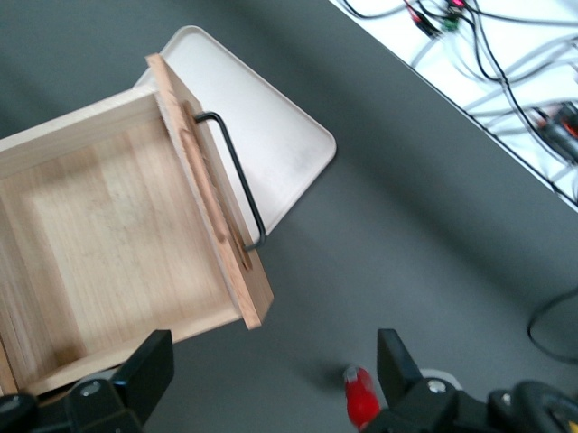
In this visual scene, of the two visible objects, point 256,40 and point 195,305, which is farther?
point 256,40

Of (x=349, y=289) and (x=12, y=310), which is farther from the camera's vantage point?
(x=349, y=289)

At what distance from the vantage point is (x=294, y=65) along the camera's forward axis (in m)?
0.648

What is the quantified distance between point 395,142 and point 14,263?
1.948 ft

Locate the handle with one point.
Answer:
[242, 179]

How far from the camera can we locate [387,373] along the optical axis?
122 mm

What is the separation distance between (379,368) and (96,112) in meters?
0.410

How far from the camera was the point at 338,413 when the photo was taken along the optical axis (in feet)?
2.118

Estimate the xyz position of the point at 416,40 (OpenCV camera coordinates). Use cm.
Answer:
(22.7, -32.5, 63.5)

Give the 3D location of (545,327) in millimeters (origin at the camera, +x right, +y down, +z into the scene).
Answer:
(454, 202, 622)

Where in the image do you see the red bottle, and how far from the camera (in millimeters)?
[361, 399], 531 millimeters

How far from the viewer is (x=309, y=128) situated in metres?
0.647

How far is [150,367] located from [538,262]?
0.705m

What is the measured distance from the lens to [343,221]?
2.113 ft

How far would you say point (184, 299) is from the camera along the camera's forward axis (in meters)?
0.448

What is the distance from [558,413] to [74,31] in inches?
34.45

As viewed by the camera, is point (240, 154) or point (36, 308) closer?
point (36, 308)

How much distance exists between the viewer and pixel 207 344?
0.662 metres

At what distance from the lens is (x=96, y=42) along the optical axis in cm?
67.3
